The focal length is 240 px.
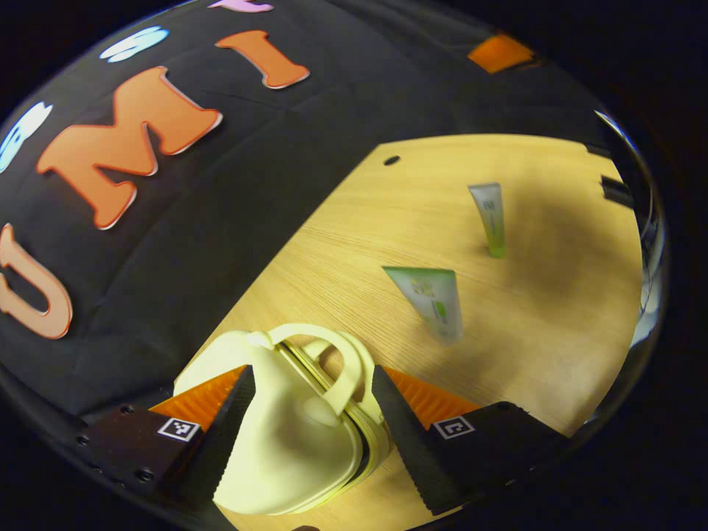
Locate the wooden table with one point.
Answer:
(357, 222)

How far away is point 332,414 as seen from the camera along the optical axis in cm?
17.8

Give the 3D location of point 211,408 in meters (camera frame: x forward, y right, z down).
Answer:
(0.074, -0.061, 0.075)

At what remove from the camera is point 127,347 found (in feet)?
1.21

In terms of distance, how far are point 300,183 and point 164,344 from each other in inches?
25.32

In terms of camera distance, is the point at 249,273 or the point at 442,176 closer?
the point at 442,176

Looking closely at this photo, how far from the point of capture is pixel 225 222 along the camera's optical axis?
19.82 inches

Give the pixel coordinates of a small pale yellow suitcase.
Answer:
[282, 443]

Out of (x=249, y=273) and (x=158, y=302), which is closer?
(x=158, y=302)

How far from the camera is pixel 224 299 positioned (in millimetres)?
571

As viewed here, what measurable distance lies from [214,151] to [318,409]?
57.7 cm

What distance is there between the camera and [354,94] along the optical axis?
1.605ft

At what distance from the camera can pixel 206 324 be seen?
0.54 metres

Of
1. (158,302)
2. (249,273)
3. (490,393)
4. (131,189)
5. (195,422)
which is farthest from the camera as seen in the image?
(249,273)

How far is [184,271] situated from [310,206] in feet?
1.30

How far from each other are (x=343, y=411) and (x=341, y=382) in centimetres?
3.4

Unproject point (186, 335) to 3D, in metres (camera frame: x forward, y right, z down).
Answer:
(0.503, -0.453, 0.223)

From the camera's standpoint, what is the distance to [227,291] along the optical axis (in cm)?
57.2

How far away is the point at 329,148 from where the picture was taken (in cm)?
57.7
